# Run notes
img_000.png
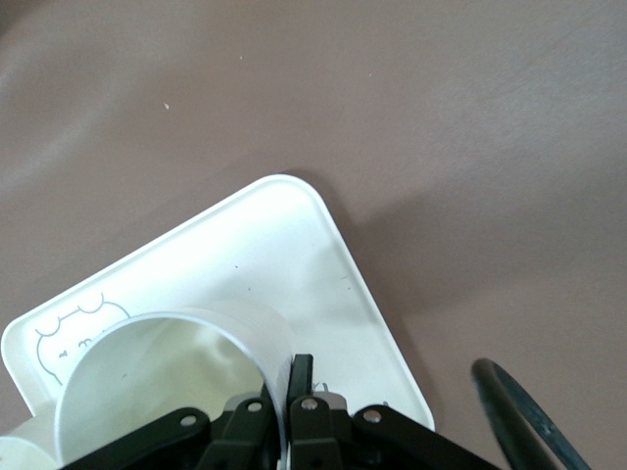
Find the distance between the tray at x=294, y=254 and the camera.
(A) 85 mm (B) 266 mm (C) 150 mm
(B)
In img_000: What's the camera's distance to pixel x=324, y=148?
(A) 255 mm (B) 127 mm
(A)
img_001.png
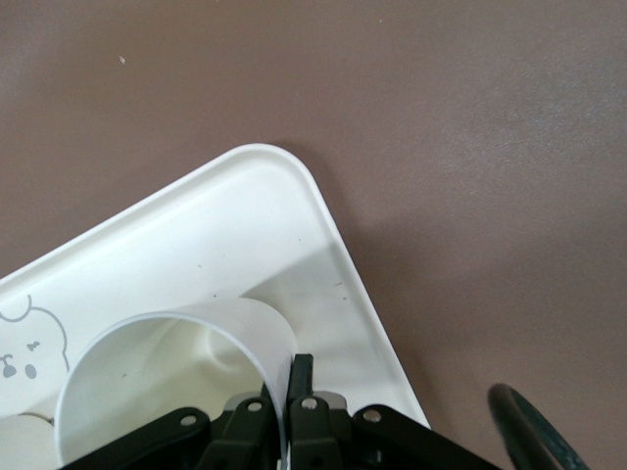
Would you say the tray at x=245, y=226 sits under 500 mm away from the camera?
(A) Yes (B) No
(A)
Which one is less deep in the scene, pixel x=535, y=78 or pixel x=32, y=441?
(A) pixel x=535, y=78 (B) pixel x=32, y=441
(A)
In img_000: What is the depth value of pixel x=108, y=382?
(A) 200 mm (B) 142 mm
(B)
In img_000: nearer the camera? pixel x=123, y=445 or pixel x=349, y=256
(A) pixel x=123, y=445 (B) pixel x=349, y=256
(A)
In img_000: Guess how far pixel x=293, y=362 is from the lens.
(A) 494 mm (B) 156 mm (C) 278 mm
(B)
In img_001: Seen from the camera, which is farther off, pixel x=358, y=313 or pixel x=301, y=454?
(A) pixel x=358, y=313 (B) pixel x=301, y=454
(A)
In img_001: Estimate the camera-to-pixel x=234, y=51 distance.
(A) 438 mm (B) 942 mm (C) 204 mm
(C)
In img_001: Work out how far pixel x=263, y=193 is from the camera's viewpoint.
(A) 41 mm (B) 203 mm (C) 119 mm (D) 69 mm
(B)
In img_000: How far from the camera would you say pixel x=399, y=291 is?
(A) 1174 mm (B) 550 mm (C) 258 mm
(C)
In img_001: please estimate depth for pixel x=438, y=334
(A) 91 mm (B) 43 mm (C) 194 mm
(C)
